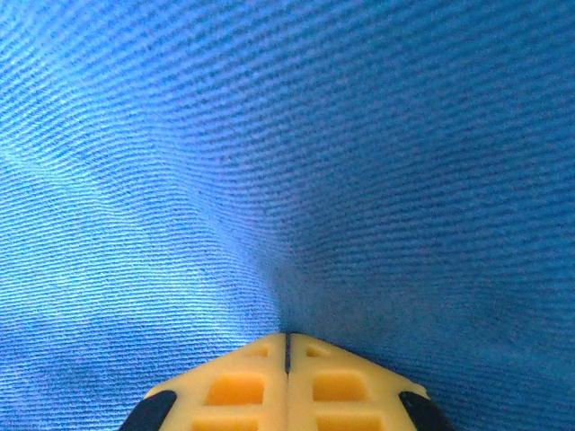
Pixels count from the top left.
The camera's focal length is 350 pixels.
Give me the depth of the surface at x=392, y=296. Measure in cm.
It's about 7 centimetres away.
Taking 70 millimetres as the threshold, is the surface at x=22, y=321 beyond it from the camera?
Yes
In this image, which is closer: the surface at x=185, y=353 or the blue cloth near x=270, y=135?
The blue cloth near x=270, y=135 sits closer.
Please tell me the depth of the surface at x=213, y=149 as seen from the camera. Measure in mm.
Around 63 millimetres.
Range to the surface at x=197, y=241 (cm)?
The surface at x=197, y=241 sits about 9 centimetres away.
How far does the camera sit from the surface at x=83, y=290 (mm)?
That's 106 millimetres.
